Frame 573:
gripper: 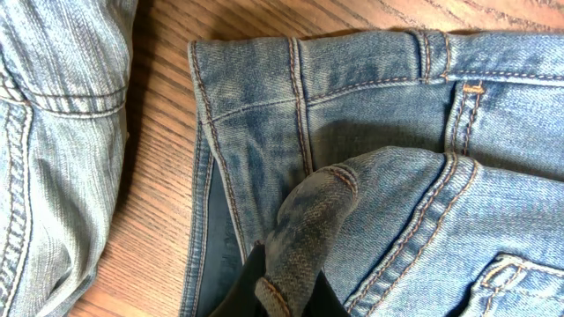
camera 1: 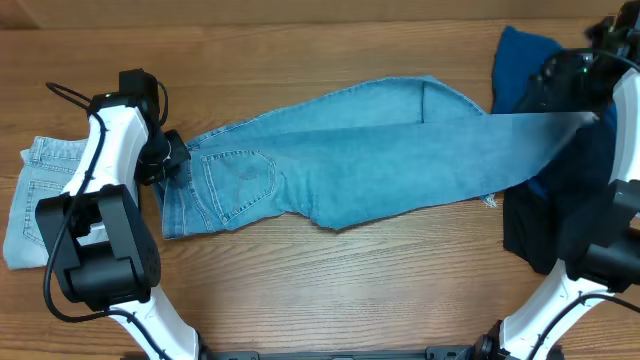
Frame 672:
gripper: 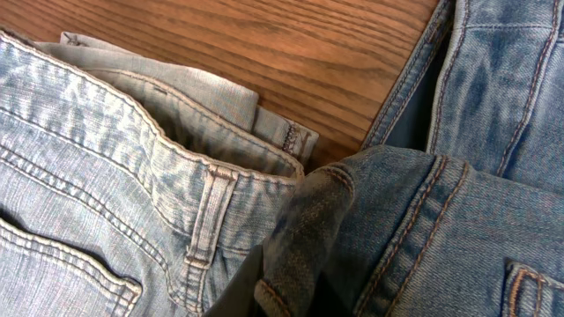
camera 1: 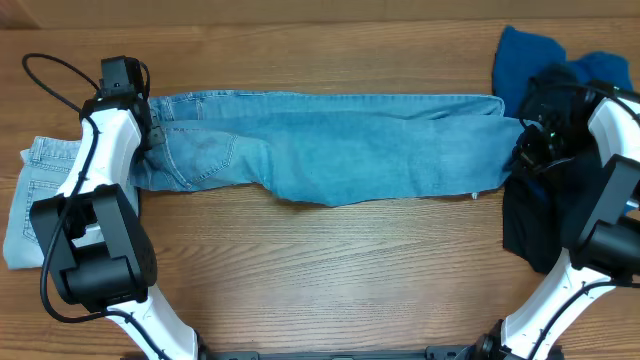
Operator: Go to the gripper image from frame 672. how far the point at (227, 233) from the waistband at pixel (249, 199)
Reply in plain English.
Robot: Around 19 mm.
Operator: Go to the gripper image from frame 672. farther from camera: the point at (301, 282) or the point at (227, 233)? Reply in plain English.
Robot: Probably the point at (227, 233).
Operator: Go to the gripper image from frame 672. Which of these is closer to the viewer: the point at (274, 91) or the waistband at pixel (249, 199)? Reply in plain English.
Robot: It's the waistband at pixel (249, 199).
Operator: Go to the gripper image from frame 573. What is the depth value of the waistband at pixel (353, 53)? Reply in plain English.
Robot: 112 mm.
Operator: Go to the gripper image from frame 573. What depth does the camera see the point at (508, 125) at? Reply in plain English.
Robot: Approximately 123 mm.
